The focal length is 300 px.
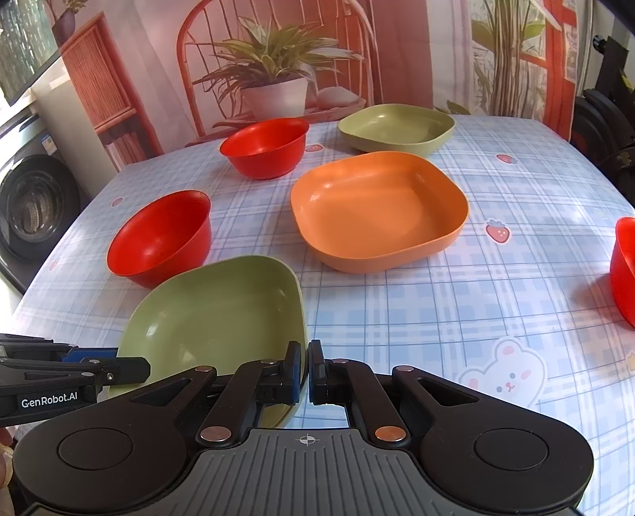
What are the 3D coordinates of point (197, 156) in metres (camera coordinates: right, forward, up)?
(-0.201, 0.498, 0.226)

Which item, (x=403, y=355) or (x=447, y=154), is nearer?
(x=403, y=355)

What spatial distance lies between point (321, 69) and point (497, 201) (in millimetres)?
455

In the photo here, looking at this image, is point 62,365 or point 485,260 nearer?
point 62,365

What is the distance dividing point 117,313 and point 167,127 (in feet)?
1.842

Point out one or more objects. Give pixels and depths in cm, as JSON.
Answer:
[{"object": "plant backdrop", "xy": [274, 76], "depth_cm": 51.6}, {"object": "checked tablecloth", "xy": [496, 302], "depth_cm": 19.5}]

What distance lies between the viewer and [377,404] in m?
0.068

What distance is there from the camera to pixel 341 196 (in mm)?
302

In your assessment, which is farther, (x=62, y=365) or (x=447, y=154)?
(x=447, y=154)

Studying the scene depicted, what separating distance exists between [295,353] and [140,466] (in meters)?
0.079

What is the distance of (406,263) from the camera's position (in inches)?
8.65

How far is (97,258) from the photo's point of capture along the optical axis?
13.85 inches

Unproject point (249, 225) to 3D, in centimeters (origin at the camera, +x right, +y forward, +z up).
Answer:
(-6.0, 31.6, 5.6)

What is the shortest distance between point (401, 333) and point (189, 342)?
150 millimetres

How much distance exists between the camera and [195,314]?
0.208 meters

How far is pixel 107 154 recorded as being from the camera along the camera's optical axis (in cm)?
68.0

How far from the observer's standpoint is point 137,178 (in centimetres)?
51.5

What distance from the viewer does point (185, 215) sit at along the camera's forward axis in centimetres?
30.1
